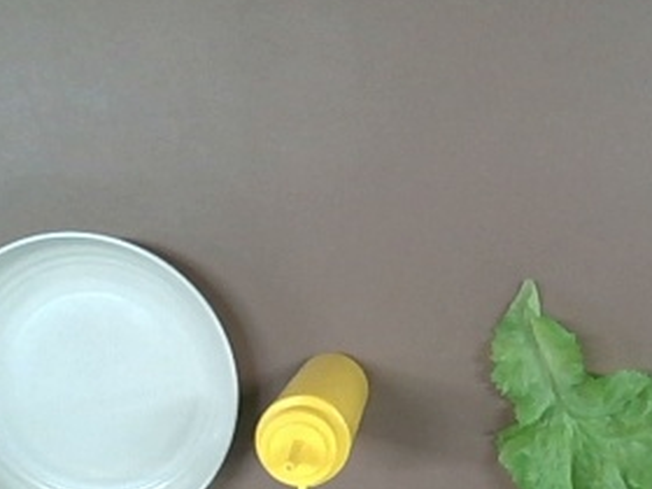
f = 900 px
(1) I'd like to know the distance between the lettuce at pixel (587, 422) and point (175, 194).
Solution: 11.8 inches.
(2) Find the depth of the lettuce at pixel (587, 422).
Solution: 21.8 inches.
(3) Estimate the camera's range to point (515, 408).
Solution: 22.4 inches.
(4) Guess how far point (490, 275) is from the lens.
Solution: 22.4 inches.
(5) I want to know how far point (89, 438) is from point (490, 275).
Solution: 11.1 inches.
(6) Checking: how far is point (89, 438) from my camera right now?
Solution: 23.8 inches.
